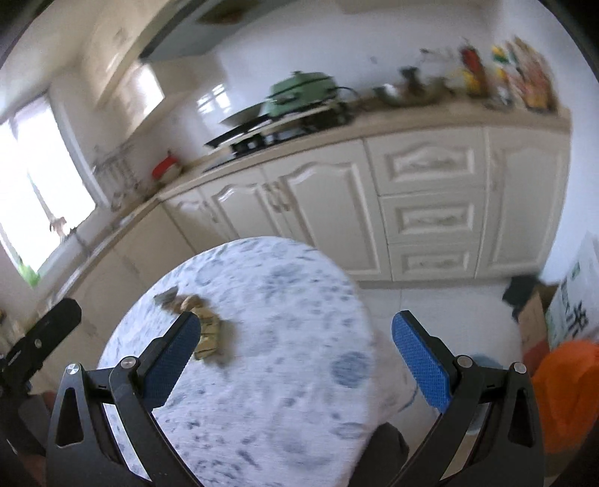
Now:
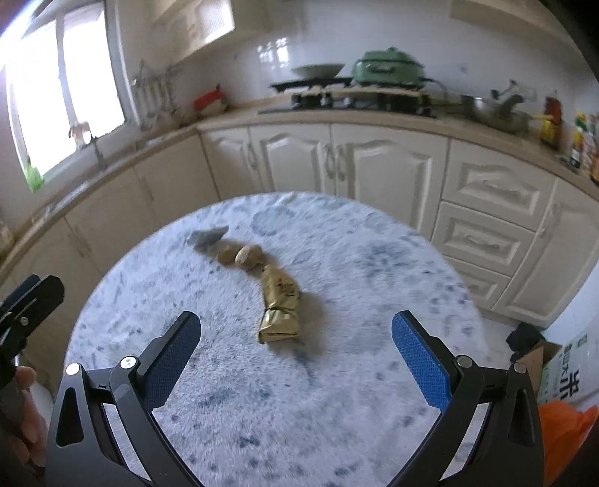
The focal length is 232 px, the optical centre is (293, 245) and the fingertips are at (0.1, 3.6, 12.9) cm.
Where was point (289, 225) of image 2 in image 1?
[219, 272]
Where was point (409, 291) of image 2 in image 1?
[296, 300]
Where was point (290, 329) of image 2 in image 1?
[209, 346]
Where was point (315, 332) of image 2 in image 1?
[230, 345]
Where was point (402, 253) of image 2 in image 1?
[295, 271]
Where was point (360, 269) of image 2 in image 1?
[262, 293]
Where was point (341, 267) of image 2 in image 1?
[249, 295]
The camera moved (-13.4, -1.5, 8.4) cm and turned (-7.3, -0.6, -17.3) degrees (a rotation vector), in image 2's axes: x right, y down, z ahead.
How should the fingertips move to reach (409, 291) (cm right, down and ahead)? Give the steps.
Same point in image 1: (296, 300)
Lens distortion: too large to triangulate
Depth by eye ≈ 22.4 cm
Right of the camera ≈ 12.5 cm
Down from the camera ≈ 4.9 cm
Offset = (right, down, depth) - fingertips = (12.5, 4.9, 22.4) - (0.1, 3.6, 12.9) = (12.4, 1.3, 9.5) cm
Between the fingers? no
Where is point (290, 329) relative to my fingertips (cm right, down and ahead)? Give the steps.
Same point in image 1: (209, 346)
Lens distortion: too large to triangulate
Depth by eye ≈ 19.8 cm
Right of the camera ≈ -0.3 cm
Down from the camera ≈ 7.5 cm
Offset = (right, down, depth) - fingertips = (-0.3, 7.5, 19.8) - (0.1, 3.6, 12.9) = (-0.4, 3.9, 6.9) cm
Between the fingers? no
